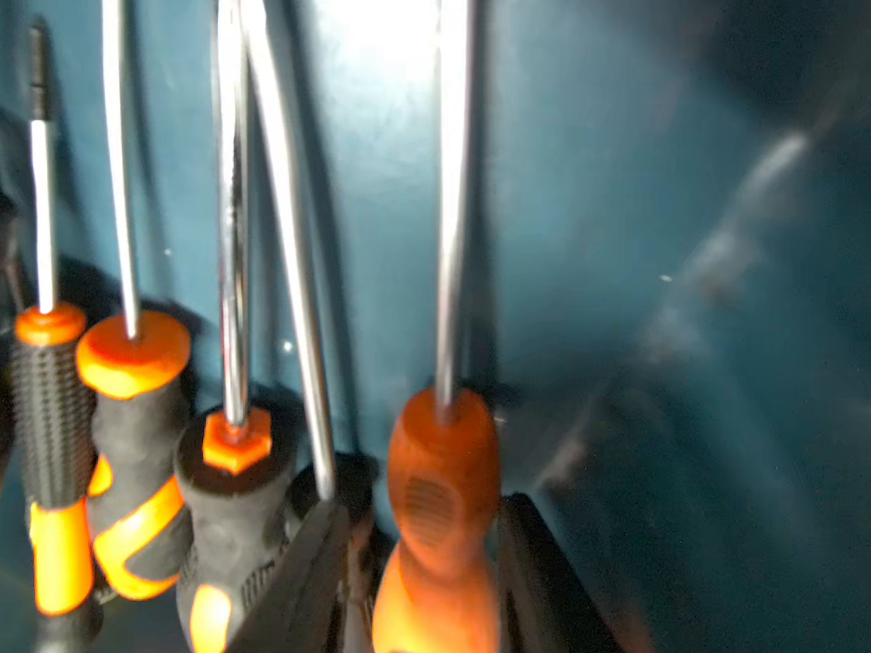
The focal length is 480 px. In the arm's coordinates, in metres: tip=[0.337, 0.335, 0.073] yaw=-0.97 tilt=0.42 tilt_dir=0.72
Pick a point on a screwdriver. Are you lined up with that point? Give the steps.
Screwdriver: pixel (440, 458)
Going straight down, the gripper lands at: (443, 542)
Gap right in the image ≈ -0.001 m
Gap up in the image ≈ 0.019 m
Image right, in the arm's axes = (cos(yaw), sin(yaw)) = (cos(-0.97), sin(-0.97)) = (0.565, -0.825)
Image up, in the arm's axes = (-sin(yaw), cos(yaw)) = (0.825, 0.565)
Move = gap right · image right + gap up · image up = -0.001 · (0.565, -0.825) + 0.019 · (0.825, 0.565) = (0.015, 0.012) m
Goal = tip + move = (0.337, 0.335) + (0.015, 0.012) = (0.352, 0.347) m
Distance to move = √(0.015² + 0.012²) = 0.019 m
Lined up (within 0.02 m)? 0.019 < 0.02, so yes
